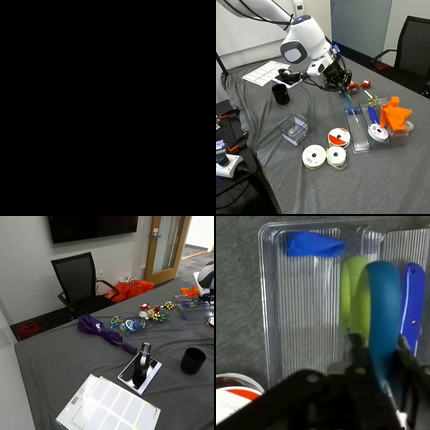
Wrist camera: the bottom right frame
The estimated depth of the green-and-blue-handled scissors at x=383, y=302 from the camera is 5.8 inches.
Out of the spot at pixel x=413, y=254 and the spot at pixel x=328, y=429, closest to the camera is the spot at pixel x=328, y=429.
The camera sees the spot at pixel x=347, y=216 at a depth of 12.8 inches.
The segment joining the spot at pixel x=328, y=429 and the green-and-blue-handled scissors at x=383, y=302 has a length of 2.3 inches.
